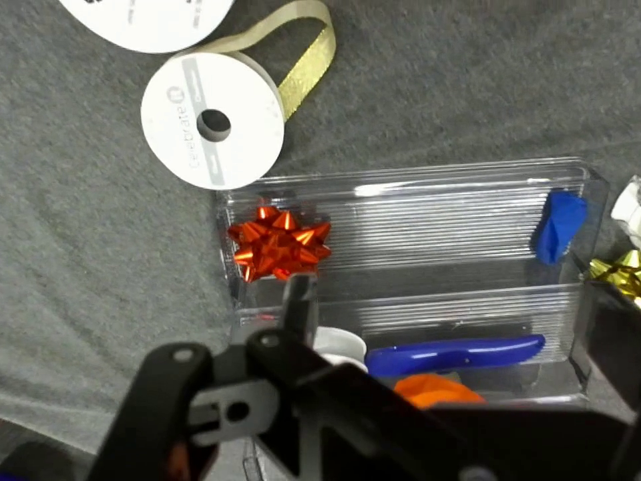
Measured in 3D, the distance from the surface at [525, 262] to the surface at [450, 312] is 6.9cm.
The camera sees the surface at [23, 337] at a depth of 41.1cm.
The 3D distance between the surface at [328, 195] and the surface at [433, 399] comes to 15.8cm.
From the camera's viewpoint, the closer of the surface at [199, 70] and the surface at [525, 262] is the surface at [199, 70].
